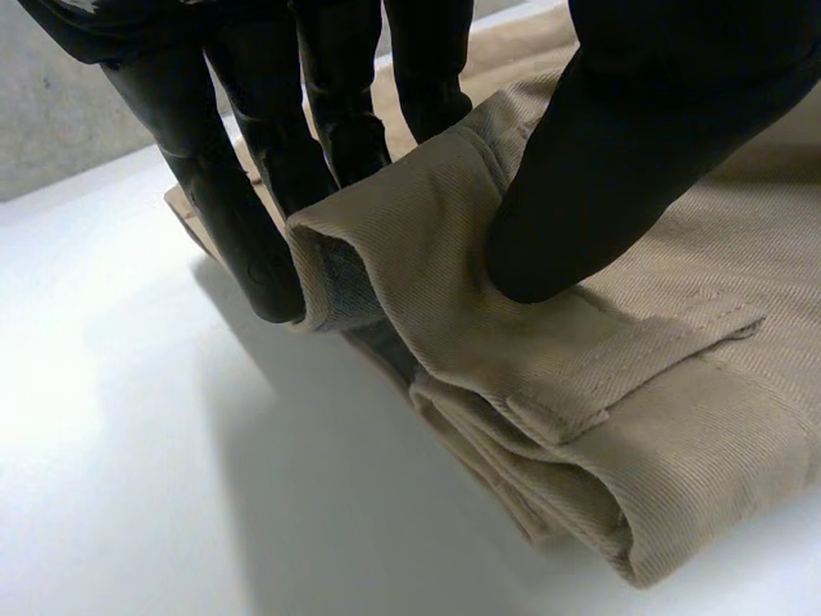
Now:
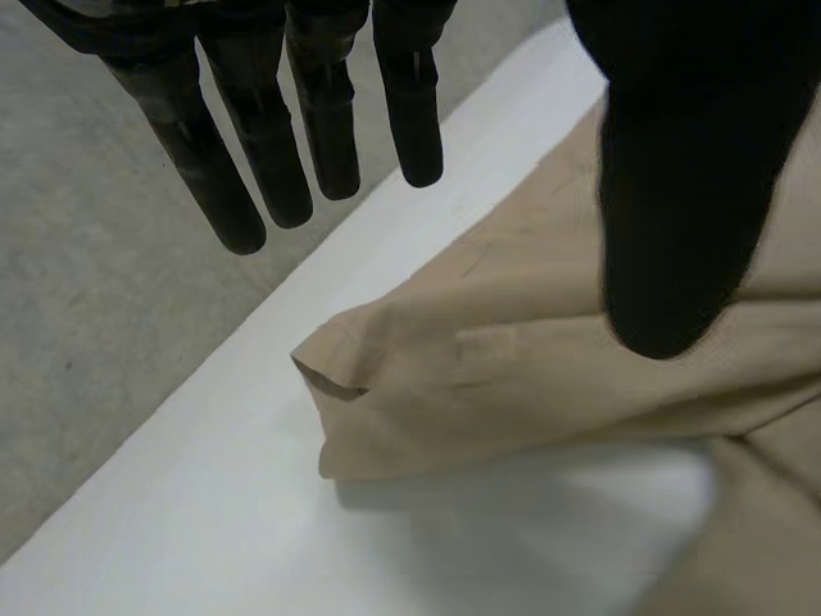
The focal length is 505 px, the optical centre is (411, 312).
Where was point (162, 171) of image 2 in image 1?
out of view
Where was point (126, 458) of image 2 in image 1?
[71, 183]
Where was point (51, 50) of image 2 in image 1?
out of view
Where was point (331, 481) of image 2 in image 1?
[201, 212]
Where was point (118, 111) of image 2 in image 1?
out of view
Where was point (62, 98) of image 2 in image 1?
out of view
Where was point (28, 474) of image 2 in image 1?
out of view
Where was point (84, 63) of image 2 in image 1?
out of view
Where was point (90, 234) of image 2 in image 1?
out of view
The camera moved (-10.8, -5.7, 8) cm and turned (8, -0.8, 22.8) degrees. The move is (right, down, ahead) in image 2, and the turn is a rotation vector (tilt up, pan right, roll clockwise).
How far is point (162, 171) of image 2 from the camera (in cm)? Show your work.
In image 1: out of view, so can't triangulate
Depth ≈ 56.2 cm
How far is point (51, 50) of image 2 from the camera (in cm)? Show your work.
In image 1: out of view, so can't triangulate
Depth ≈ 49.7 cm
